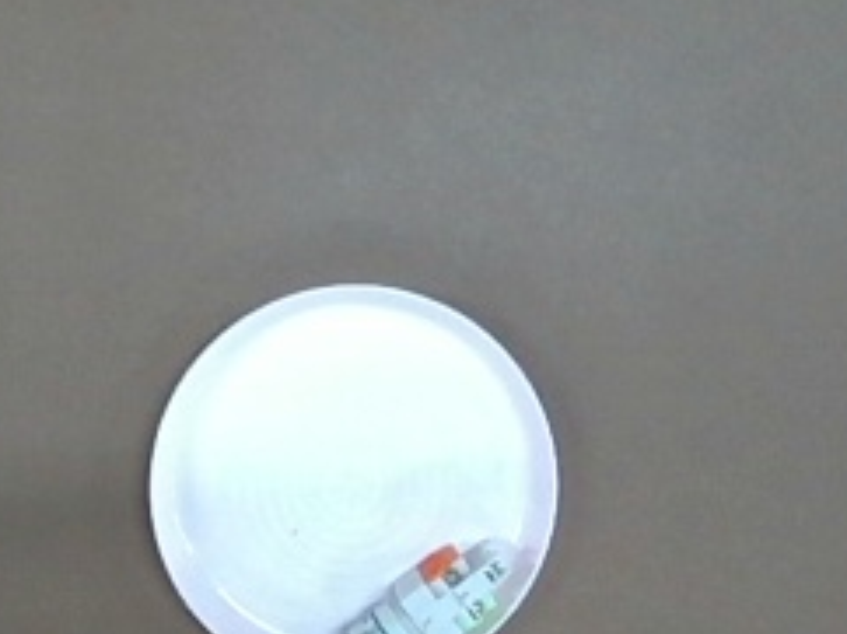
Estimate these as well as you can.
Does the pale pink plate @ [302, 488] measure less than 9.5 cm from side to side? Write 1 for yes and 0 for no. 0
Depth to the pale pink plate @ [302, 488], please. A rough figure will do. 63 cm.
